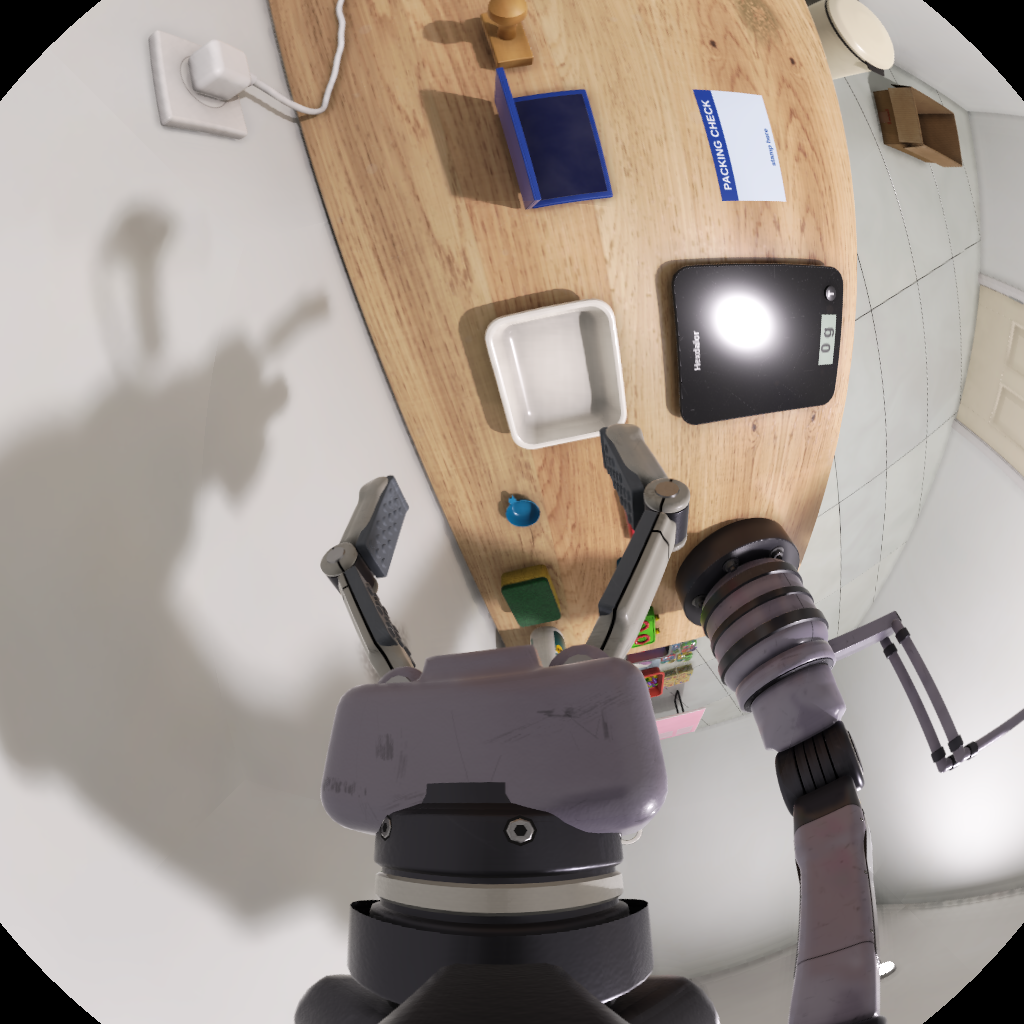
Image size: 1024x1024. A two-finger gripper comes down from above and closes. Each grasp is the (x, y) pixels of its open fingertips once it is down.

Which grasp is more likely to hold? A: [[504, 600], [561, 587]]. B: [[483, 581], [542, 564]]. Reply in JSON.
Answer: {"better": "A", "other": "off_balance"}

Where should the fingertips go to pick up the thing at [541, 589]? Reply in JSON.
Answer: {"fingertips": [[498, 589], [556, 571]]}

